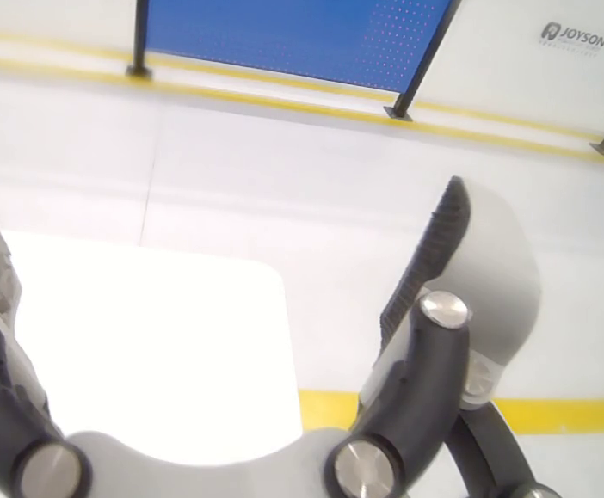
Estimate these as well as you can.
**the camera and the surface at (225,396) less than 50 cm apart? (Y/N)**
Y

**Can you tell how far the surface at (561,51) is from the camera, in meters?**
That's 2.295 m.

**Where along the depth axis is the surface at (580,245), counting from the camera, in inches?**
75.9 in, roughly.

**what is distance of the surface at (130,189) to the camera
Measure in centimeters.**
The camera is 137.1 cm from the surface at (130,189).

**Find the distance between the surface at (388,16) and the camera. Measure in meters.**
It's about 1.982 m away.

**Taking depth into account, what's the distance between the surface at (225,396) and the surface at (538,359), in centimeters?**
131.7 cm or so.

